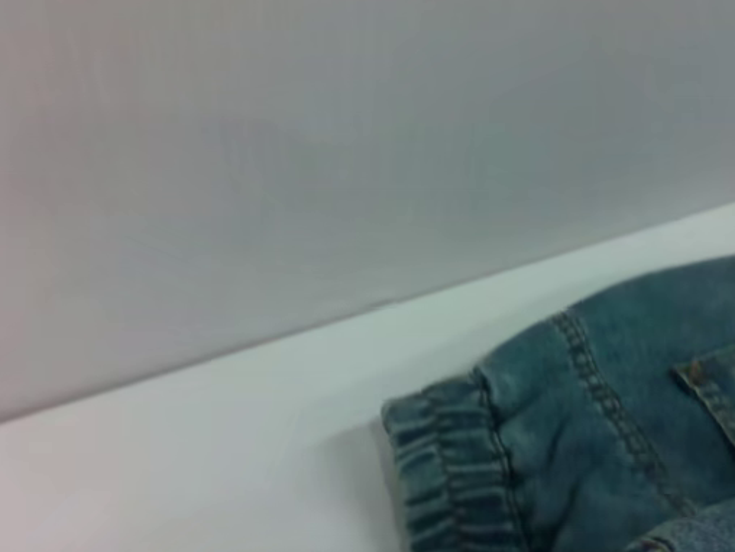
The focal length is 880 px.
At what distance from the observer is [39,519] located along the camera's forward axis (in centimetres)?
34.6

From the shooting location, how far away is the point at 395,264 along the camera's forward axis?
14.82 inches

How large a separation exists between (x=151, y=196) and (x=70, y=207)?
0.026 metres

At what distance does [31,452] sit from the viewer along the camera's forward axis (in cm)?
36.0

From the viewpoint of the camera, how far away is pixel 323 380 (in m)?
0.391

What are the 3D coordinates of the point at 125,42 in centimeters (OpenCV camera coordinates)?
(-6.9, -6.7, 25.8)

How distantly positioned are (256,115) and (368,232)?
8.0 centimetres

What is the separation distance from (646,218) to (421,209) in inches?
5.20

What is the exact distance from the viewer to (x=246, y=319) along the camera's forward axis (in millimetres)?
367

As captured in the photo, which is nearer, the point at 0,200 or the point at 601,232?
the point at 0,200

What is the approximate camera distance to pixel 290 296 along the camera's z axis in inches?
14.38

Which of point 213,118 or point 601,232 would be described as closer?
point 213,118

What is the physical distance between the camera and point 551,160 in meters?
0.365

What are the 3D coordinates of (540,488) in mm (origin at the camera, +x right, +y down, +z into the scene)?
(67, 83, 341)

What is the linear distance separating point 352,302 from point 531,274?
104 millimetres

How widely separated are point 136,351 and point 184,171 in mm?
93

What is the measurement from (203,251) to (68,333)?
6.0 centimetres

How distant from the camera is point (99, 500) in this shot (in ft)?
1.153

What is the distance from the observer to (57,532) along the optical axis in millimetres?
343

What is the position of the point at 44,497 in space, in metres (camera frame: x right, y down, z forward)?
(-0.127, 0.087, 0.351)
